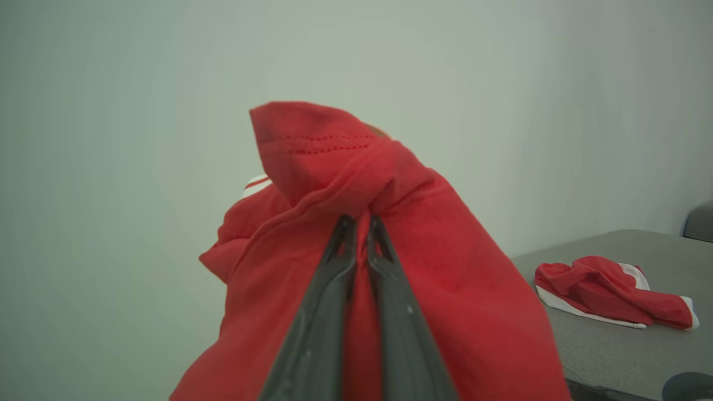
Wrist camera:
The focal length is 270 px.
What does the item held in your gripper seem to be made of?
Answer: Soft fabric
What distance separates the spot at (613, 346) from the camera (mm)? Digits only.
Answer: 433
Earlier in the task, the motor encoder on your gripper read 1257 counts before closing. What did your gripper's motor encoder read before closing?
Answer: 1257 counts
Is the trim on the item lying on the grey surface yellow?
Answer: No, the trim is white.
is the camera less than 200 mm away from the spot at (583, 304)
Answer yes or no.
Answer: no
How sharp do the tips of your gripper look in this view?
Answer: They look blurry and out of focus.
